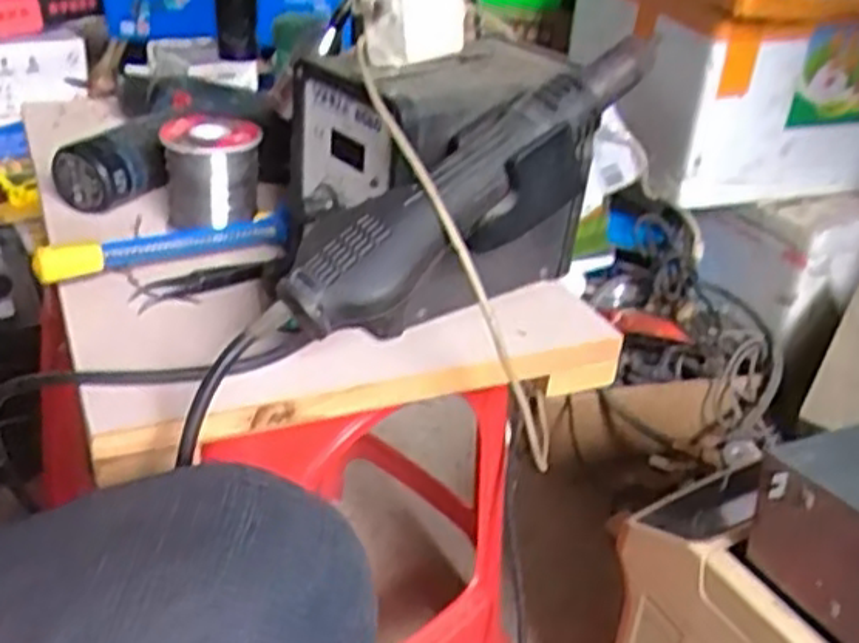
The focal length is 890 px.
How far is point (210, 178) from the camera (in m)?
0.56
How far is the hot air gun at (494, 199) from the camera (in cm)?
42.6
